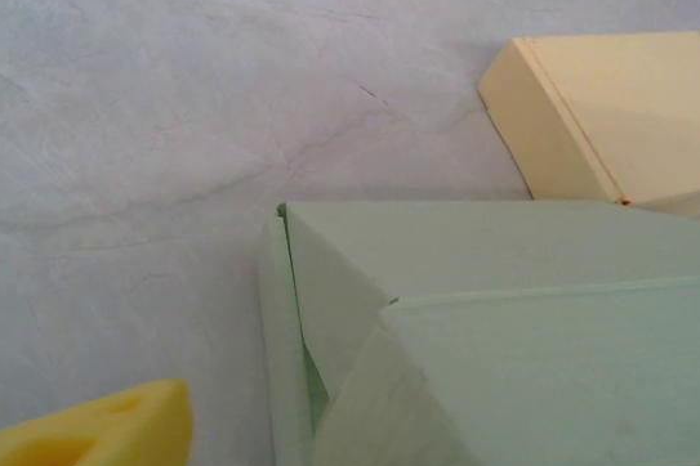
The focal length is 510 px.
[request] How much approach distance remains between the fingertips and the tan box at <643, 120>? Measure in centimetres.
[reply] 17.8
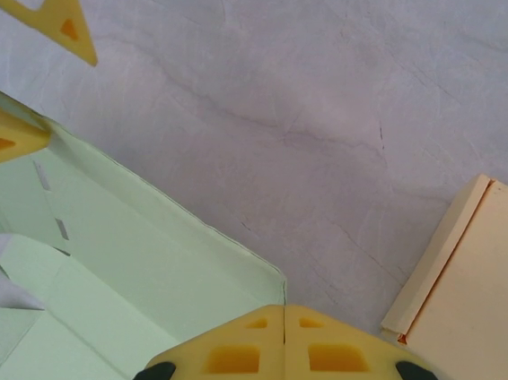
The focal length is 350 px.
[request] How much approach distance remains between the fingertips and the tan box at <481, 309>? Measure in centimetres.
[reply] 6.0
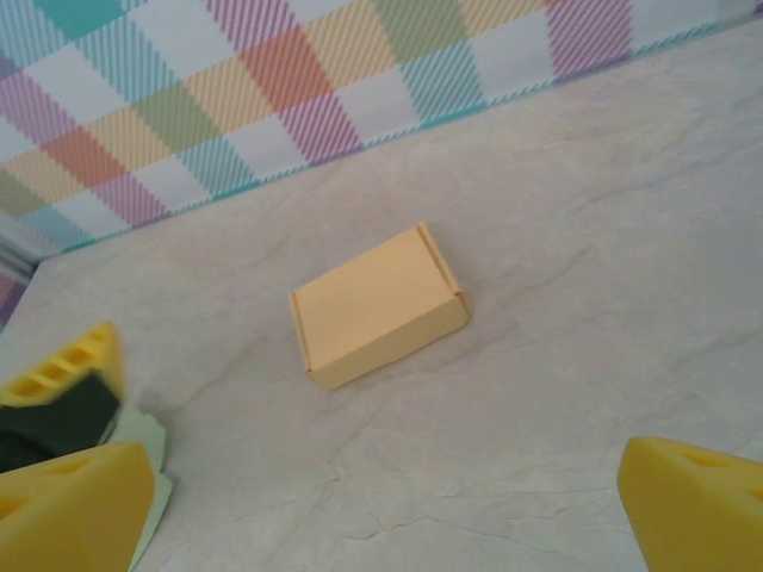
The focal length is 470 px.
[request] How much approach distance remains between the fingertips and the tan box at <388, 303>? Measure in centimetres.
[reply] 30.2
